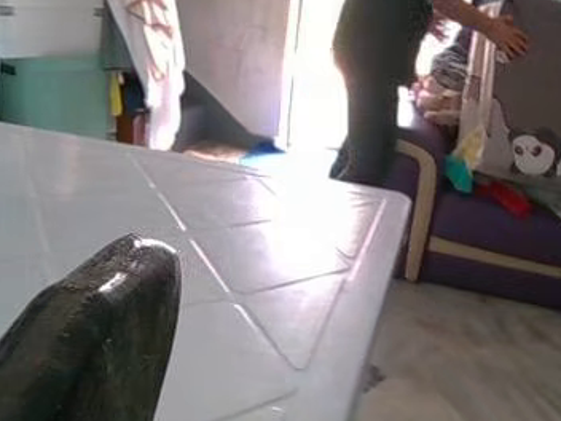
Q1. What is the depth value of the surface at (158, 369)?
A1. 9.5 centimeters

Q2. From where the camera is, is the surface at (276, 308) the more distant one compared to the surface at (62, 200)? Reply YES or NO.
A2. NO

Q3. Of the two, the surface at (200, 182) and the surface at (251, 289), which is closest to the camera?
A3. the surface at (251, 289)

